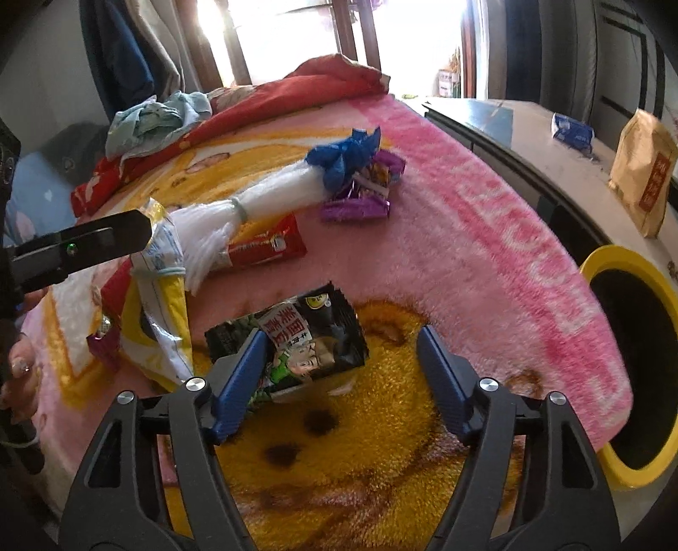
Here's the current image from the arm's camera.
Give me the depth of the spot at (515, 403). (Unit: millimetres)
58 mm.
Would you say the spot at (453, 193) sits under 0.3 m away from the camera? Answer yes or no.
yes
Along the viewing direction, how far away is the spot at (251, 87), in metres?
Somewhere near 0.462 m.
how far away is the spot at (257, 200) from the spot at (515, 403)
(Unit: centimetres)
My estimate is 18.5 cm.
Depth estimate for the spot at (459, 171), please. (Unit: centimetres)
21.0 cm, roughly.
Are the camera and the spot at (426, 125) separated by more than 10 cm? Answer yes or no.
yes
